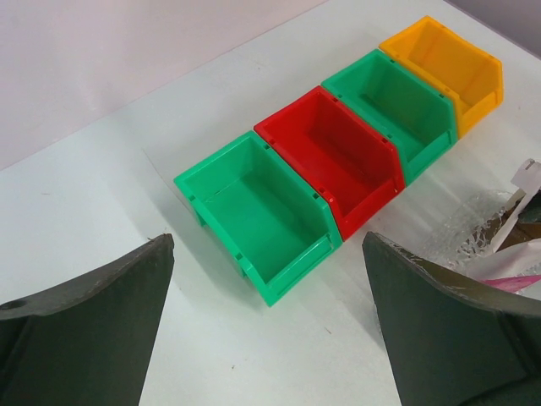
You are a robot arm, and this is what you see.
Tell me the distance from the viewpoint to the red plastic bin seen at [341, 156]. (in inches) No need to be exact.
The red plastic bin seen at [341, 156] sits about 20 in away.
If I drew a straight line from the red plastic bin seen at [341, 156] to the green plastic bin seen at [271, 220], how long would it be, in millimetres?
Somewhere around 151 mm.
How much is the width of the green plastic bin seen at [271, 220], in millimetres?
Something like 119 mm.
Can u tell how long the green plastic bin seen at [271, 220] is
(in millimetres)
I'd say 188 mm.
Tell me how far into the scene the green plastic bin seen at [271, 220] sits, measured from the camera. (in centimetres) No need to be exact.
The depth is 46 cm.
